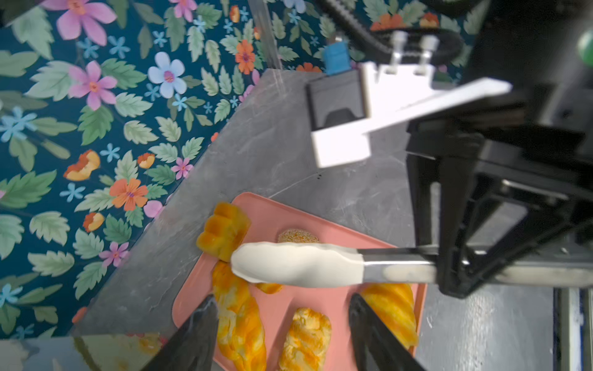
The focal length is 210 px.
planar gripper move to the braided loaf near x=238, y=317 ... 7 cm to the left, 23 cm down.
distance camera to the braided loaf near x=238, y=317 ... 33 cm.
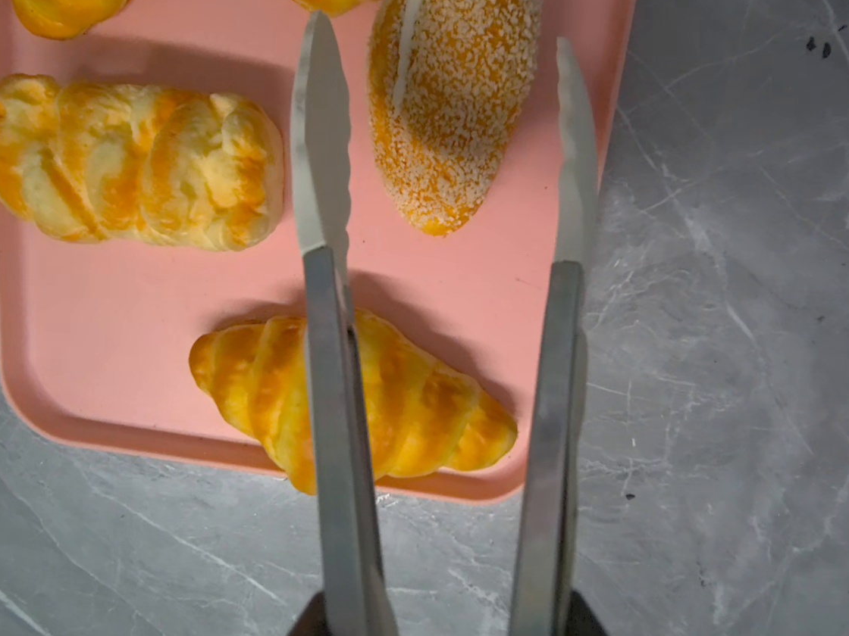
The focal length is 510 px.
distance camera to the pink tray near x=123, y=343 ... 25 cm.
